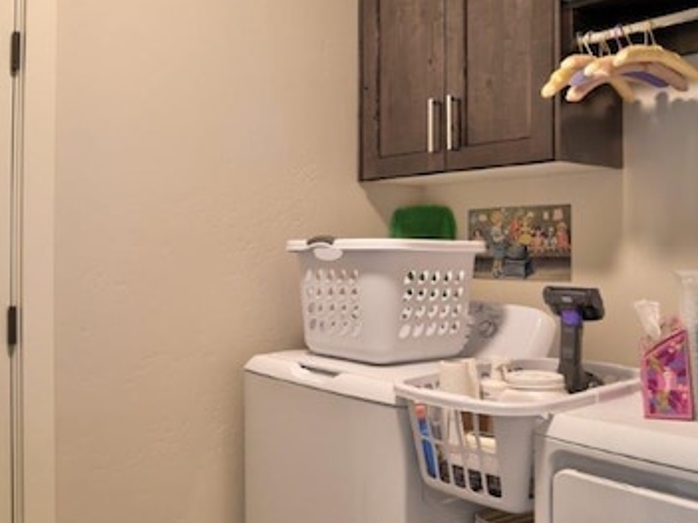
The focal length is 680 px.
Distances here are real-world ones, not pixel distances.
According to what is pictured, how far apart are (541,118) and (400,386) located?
87 centimetres

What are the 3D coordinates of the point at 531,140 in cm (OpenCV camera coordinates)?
(50, -34, 196)

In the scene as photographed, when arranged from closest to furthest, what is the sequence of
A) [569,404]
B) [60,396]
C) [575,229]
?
[569,404] → [60,396] → [575,229]

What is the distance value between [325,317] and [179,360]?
50 centimetres

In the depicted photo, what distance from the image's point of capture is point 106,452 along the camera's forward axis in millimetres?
1945

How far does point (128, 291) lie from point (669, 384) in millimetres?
1412

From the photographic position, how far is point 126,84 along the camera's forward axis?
6.43 feet

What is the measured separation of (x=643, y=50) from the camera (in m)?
1.74

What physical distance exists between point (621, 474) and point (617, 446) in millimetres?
55

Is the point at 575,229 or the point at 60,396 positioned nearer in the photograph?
the point at 60,396

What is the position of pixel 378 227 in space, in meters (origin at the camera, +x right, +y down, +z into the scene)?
(0.11, -0.13, 2.64)

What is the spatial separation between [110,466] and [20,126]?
101 centimetres

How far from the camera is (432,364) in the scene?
1906 millimetres

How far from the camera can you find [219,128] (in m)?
2.18

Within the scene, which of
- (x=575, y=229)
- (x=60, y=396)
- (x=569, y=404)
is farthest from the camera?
(x=575, y=229)

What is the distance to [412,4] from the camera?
90.8 inches

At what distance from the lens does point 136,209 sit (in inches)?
78.5

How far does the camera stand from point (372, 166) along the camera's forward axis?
2.49 m

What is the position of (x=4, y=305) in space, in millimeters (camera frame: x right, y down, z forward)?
(-938, 120, 1757)

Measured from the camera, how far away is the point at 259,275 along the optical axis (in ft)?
7.53

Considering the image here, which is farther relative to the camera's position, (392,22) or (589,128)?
(392,22)

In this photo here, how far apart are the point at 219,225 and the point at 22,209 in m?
0.63

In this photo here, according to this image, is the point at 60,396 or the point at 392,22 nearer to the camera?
the point at 60,396
